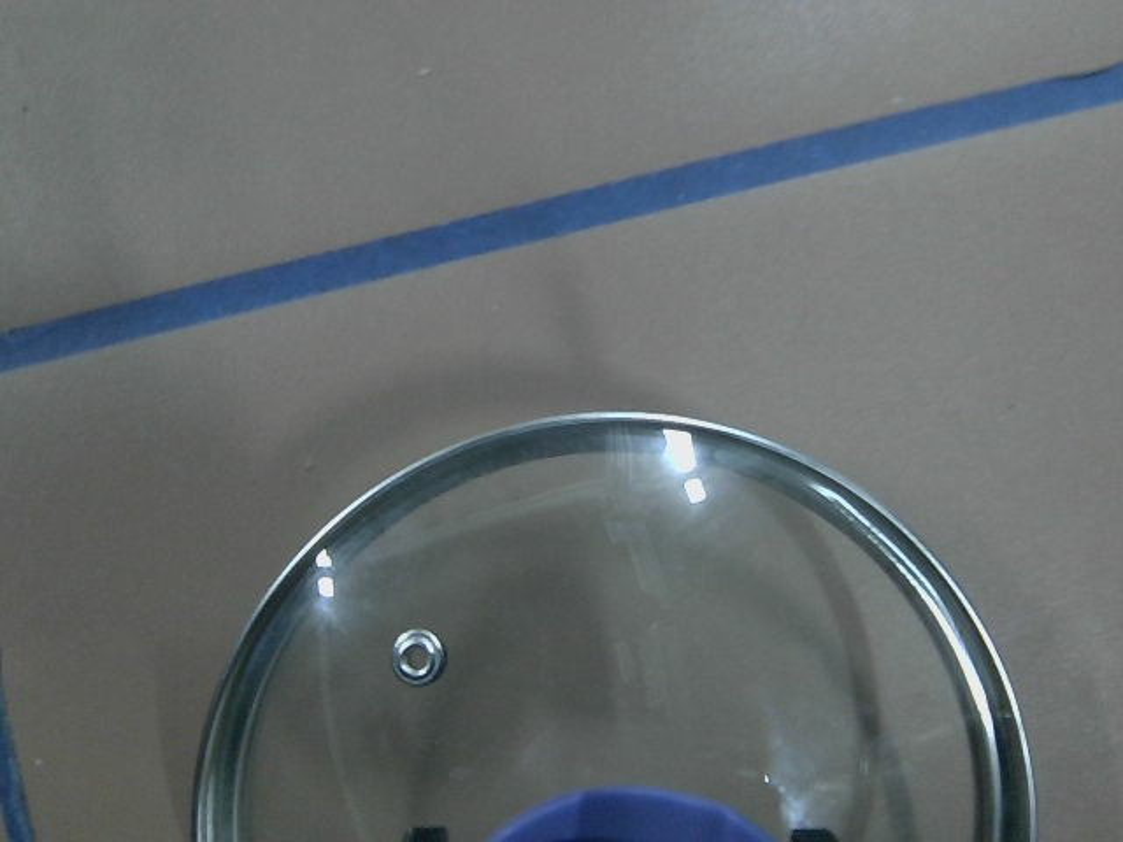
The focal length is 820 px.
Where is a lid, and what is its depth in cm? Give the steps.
Pixel: (618, 604)
Opposite edges: (248, 627), (981, 627)
Size in the image = 981 - 248 = 733 px
True size ≈ 17.0 cm
Distance = focal length * true size / size in the image = 820 * 17.0 / 733 = 19.0 cm
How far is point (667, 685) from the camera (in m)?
0.199
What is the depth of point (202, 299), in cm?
20.5
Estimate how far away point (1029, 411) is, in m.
0.204
